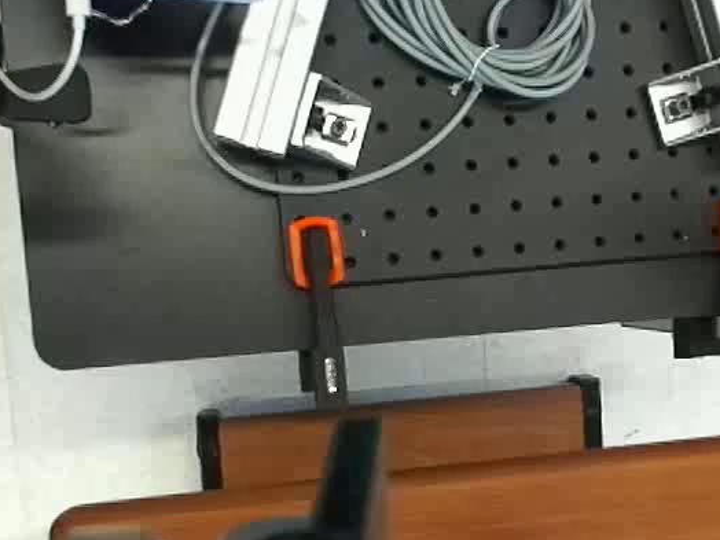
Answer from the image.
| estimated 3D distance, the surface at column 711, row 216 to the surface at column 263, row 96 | 28.1cm |
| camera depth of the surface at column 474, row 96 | 59.6cm |
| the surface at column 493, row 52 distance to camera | 59.0cm |
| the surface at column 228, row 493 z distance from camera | 61.9cm |
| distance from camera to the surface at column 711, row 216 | 61.2cm |
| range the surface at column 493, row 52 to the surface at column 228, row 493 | 30.7cm |
